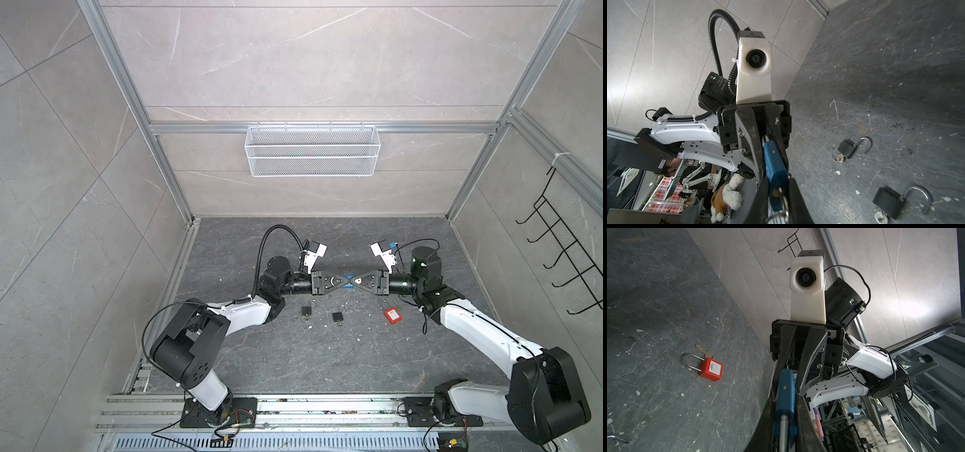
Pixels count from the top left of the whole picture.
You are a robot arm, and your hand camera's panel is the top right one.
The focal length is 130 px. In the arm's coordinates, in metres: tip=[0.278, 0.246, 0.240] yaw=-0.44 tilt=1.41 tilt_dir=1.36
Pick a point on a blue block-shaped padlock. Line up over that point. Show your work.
Blue block-shaped padlock: pixel (775, 170)
Spot straight below the gripper: (897, 217)
Error right in the picture ≈ 0.013 m (measured parallel to the ground, though from here the point appears left of the landing spot)
Error up in the picture ≈ 0.002 m
Picture right, in the arm's axes = (cos(yaw), sin(yaw)) = (cos(-0.44), sin(-0.44)) = (0.905, -0.426)
Picture up, in the arm's axes = (-sin(yaw), cos(yaw)) = (0.426, 0.905)
Move = error right × picture right + error up × picture up = 0.013 × (0.905, -0.426) + 0.002 × (0.426, 0.905) = (0.013, -0.004) m
New position = tip + move = (0.278, 0.246) + (0.013, -0.004) = (0.291, 0.242) m
Distance to move = √(0.013² + (-0.004)²) = 0.014 m
Lined up already (within 0.02 m)? 0.014 < 0.02, so yes
